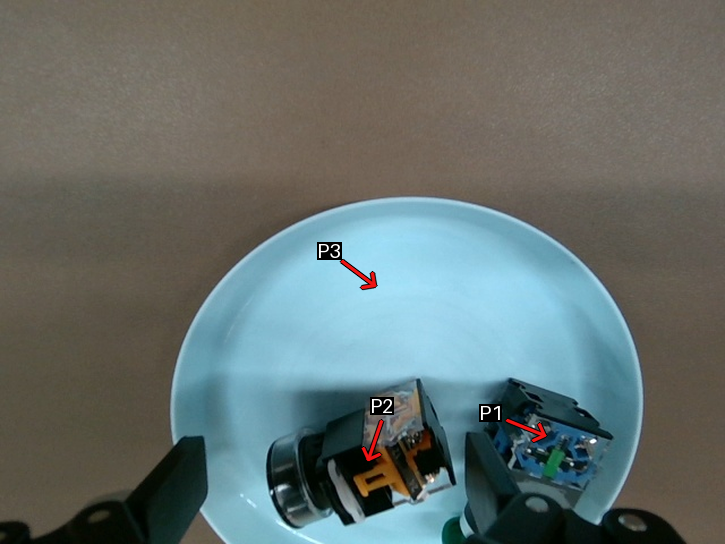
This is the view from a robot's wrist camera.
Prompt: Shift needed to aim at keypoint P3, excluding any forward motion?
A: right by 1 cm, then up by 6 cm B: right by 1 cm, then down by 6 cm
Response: A

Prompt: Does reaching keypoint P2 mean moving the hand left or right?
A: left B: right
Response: B

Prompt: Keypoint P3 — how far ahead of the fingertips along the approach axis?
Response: 2 cm

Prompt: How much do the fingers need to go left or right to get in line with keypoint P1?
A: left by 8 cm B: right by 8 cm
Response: B

